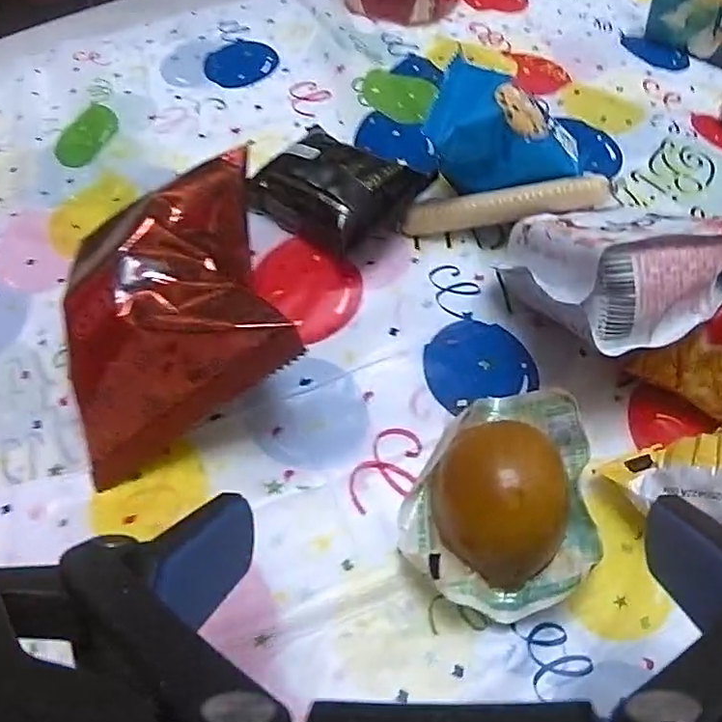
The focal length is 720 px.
### For someone opposite the camera, to bring the brown egg at pixel column 498, row 486 closer to the shiny red packet at pixel column 171, row 334, should I say move it to your right or left? Format: JSON
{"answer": "right"}

### Would choosing the brown egg at pixel column 498, row 486 be an error if the request was for whichever of the brown egg at pixel column 498, row 486 and the shiny red packet at pixel column 171, row 334 is further right in the image? Format: JSON
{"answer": "no"}

### After rotating the image 180 degrees, would the shiny red packet at pixel column 171, row 334 be shown lower than the brown egg at pixel column 498, row 486? Format: JSON
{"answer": "yes"}

